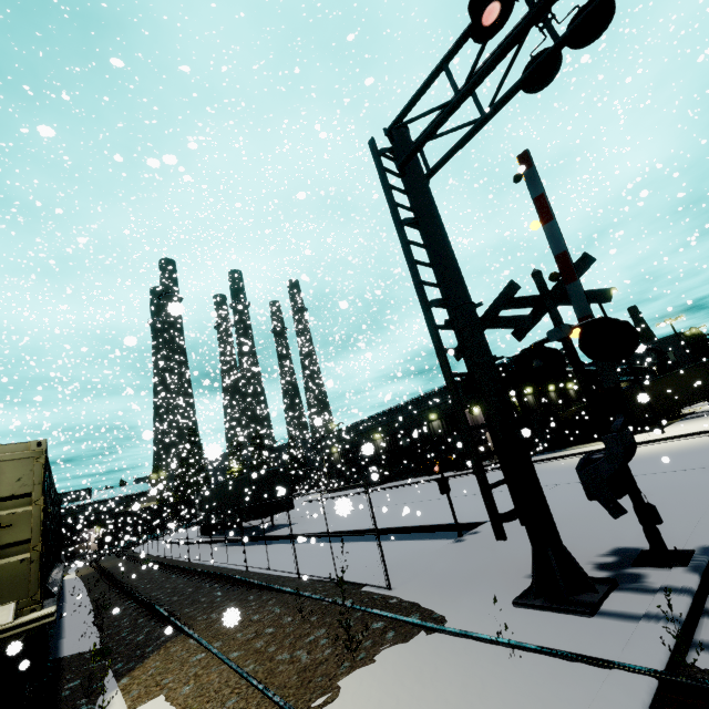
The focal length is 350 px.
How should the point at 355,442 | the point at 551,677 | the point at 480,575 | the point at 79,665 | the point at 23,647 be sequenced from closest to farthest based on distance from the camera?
the point at 551,677, the point at 23,647, the point at 480,575, the point at 79,665, the point at 355,442

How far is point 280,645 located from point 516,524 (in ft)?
22.1

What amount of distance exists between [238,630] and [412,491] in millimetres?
22827

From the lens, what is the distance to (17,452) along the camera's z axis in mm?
6016

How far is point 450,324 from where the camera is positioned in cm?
733

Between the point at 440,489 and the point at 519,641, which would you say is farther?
the point at 440,489

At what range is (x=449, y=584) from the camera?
6539 millimetres

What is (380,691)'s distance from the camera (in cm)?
394

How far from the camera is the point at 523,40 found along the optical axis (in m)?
6.00

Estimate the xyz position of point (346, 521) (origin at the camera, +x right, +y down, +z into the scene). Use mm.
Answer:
(-427, 8576, 18234)

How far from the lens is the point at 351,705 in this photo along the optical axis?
3834mm

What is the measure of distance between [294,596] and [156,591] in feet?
26.0

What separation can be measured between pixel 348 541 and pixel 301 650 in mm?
10946

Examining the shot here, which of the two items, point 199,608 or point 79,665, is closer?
point 79,665

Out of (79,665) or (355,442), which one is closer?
(79,665)

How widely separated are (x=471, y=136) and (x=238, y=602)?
11.5m

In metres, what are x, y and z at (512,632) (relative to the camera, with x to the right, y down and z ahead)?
(1.80, 3.16, 4.04)

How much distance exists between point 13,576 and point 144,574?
575 inches

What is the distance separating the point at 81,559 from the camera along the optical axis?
3969cm

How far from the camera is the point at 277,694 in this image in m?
4.32

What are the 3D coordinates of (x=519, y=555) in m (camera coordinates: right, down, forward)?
(3.32, 4.05, 7.15)

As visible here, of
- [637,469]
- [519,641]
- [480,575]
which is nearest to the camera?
[519,641]

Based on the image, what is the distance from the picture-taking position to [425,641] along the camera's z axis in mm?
4738
